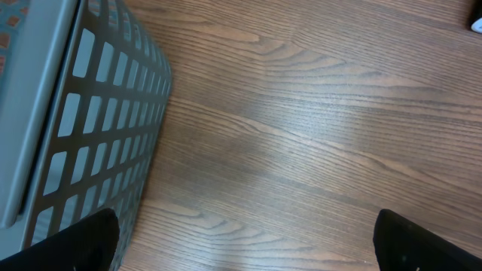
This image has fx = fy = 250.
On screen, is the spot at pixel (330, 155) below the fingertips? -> no
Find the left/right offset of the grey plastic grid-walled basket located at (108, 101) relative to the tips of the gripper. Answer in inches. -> left by 3.9
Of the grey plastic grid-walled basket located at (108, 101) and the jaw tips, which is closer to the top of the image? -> the grey plastic grid-walled basket located at (108, 101)
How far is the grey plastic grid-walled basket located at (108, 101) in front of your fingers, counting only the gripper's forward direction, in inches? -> 4.0
